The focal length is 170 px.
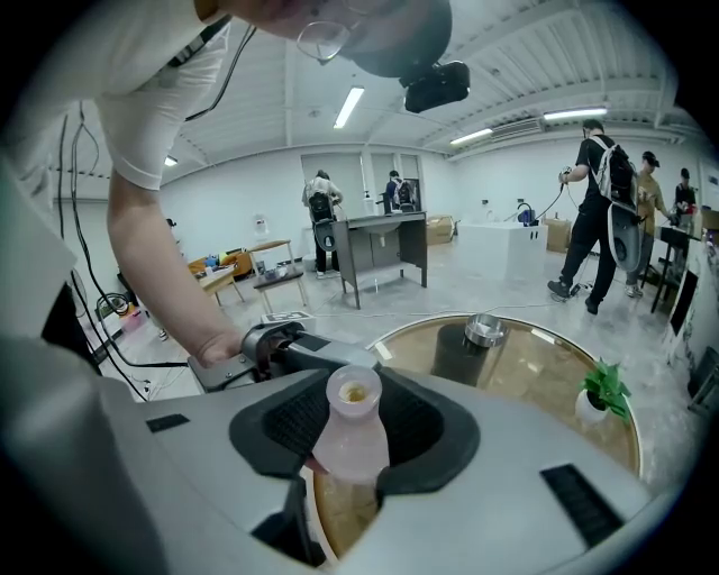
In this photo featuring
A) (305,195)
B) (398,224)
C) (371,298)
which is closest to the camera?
(398,224)

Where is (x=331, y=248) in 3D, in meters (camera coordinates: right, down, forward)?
(-0.336, -0.519, 2.375)

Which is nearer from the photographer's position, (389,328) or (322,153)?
(389,328)

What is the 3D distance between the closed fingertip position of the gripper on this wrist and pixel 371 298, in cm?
159.7

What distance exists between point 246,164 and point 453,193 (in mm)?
6111

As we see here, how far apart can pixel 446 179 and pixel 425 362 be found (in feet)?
20.601

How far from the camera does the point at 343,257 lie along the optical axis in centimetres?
157.9

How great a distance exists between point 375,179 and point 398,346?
16.477ft

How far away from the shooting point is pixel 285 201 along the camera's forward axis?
3.625 meters

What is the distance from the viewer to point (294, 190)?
3.625m

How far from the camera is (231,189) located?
3.106 metres

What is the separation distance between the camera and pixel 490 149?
3.252 meters

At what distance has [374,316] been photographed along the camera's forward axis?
4.531 feet

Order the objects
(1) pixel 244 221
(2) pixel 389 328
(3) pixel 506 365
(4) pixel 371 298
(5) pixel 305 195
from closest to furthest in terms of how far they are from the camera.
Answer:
(3) pixel 506 365
(2) pixel 389 328
(4) pixel 371 298
(5) pixel 305 195
(1) pixel 244 221

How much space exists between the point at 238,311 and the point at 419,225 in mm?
2261

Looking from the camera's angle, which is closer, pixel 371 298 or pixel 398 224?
pixel 398 224

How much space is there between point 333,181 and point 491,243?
3840 millimetres

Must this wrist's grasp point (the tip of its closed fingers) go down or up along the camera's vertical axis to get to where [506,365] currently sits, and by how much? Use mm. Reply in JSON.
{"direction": "down", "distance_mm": 166}

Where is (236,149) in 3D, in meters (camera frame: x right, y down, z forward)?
(-2.668, -3.037, 2.723)

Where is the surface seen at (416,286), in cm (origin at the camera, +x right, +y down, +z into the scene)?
(65.8, 2.0, 177.6)

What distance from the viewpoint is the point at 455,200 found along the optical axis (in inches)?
195.02

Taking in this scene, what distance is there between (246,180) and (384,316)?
4258mm

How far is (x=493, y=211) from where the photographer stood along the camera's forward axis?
3.979m

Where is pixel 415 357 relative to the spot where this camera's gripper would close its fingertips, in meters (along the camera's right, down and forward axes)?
(0.165, 0.140, 0.310)

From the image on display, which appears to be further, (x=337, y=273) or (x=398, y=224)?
(x=337, y=273)

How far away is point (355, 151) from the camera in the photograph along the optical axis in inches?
149.72

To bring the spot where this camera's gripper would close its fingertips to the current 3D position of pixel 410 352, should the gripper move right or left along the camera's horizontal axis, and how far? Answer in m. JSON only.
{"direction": "right", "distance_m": 0.153}
